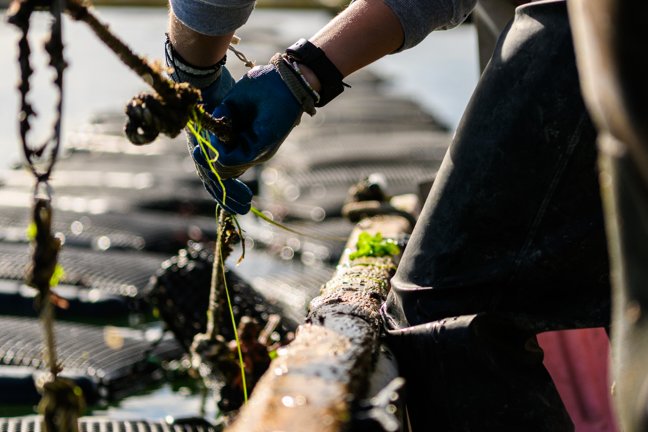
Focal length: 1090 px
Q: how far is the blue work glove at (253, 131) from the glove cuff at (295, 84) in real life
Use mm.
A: Best guess: 62 millimetres.
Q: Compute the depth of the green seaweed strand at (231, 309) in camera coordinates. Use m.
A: 1.241 metres.
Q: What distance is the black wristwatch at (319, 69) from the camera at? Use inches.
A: The black wristwatch at (319, 69) sits about 42.0 inches away.
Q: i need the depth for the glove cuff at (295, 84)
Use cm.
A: About 106.3 centimetres from the camera.
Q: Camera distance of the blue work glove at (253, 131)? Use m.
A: It's roughly 1.070 metres from the lens.
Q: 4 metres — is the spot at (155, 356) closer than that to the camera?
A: Yes.
